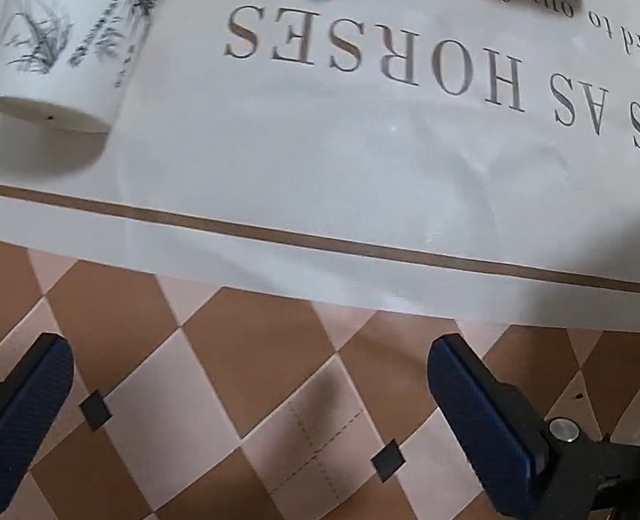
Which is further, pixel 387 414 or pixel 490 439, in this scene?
pixel 387 414

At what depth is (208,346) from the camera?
17.1 cm

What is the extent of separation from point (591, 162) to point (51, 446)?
11.70 inches

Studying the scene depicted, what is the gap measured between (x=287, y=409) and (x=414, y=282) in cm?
7.3

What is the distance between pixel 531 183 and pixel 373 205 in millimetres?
82

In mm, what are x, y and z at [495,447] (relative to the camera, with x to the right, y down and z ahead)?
(38, 40, 83)

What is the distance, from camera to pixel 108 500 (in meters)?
0.159

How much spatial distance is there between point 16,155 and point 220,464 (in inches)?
6.66

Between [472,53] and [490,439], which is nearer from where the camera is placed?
[490,439]

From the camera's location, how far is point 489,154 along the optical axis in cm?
19.1

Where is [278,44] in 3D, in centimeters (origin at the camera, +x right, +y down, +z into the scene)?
(-1.7, -9.9, 18.5)

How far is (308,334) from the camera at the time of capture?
0.176 meters

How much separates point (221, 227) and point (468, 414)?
12.0 centimetres

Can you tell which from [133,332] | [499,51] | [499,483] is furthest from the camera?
[499,51]

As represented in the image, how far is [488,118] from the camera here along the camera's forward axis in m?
0.193

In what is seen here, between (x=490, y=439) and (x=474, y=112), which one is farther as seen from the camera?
(x=474, y=112)

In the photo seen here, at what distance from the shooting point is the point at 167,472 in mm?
164

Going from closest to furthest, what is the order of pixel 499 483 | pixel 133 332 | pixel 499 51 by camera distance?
pixel 499 483
pixel 133 332
pixel 499 51

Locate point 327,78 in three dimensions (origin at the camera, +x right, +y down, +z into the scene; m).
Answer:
(0.005, -0.081, 0.186)

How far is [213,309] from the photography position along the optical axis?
172 millimetres

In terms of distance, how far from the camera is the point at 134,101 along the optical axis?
0.175 meters

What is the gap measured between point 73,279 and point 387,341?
135 mm

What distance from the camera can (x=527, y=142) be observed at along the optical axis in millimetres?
195
